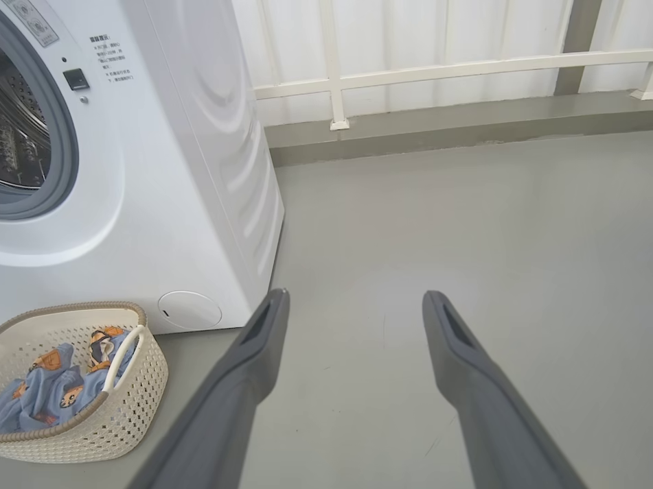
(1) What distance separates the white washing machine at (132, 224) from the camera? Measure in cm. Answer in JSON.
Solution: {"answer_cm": 49.1}
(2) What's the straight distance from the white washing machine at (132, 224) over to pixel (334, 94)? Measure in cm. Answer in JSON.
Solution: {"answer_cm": 88.1}
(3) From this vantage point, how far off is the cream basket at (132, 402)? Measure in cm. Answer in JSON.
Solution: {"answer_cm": 48.2}
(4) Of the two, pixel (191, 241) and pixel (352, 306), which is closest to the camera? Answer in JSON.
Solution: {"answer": "pixel (191, 241)"}
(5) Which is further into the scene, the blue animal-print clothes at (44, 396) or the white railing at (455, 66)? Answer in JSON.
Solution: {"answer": "white railing"}
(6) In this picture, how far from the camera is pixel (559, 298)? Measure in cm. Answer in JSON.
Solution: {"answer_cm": 58.4}
